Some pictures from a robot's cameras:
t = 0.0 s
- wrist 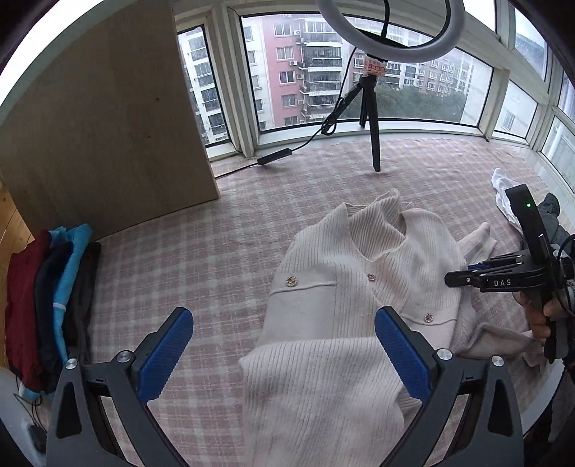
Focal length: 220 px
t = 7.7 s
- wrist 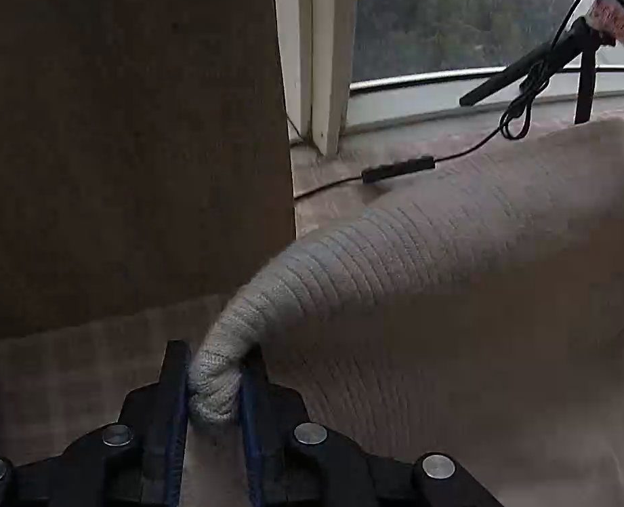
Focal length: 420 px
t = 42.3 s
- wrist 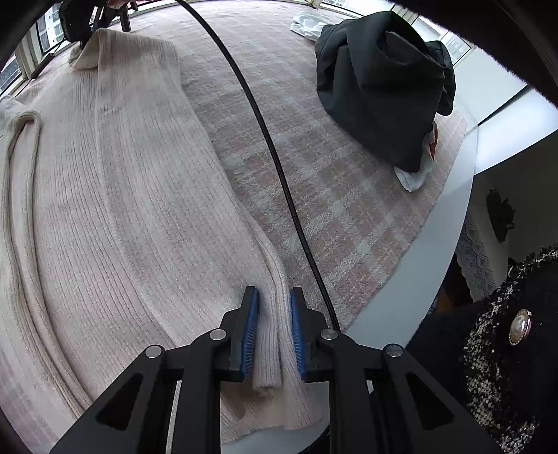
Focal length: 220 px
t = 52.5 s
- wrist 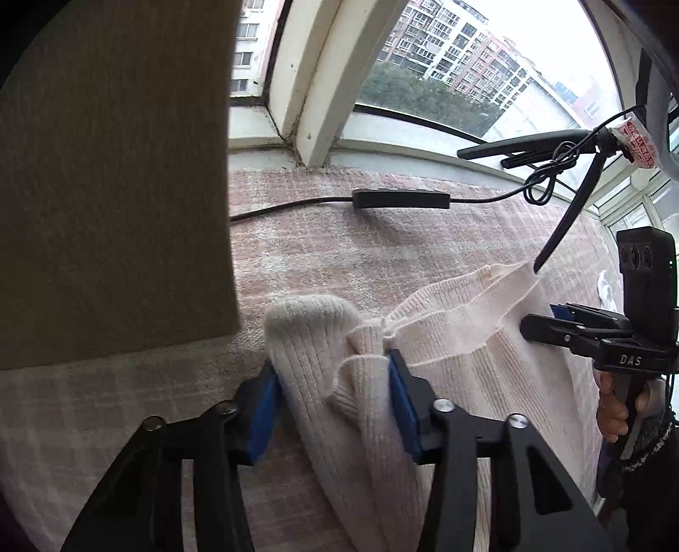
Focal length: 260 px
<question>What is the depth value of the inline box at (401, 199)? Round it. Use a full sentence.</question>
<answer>In this image, the depth of the inline box at (401, 199) is roughly 0.17 meters.</answer>
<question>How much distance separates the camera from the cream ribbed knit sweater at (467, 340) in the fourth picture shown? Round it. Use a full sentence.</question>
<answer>Relative to the camera, the cream ribbed knit sweater at (467, 340) in the fourth picture shown sits at a depth of 0.14 meters.</answer>
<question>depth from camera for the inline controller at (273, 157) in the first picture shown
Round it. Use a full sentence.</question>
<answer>Seen from the camera, the inline controller at (273, 157) in the first picture shown lies at a depth of 0.40 meters.</answer>
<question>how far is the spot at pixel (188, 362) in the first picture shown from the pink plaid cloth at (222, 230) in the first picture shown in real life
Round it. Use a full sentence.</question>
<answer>In the real scene, the pink plaid cloth at (222, 230) in the first picture shown and the spot at pixel (188, 362) in the first picture shown are separated by 0.20 meters, point to point.</answer>
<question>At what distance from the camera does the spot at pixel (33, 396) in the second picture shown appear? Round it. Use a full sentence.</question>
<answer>The depth of the spot at pixel (33, 396) in the second picture shown is 0.25 meters.</answer>
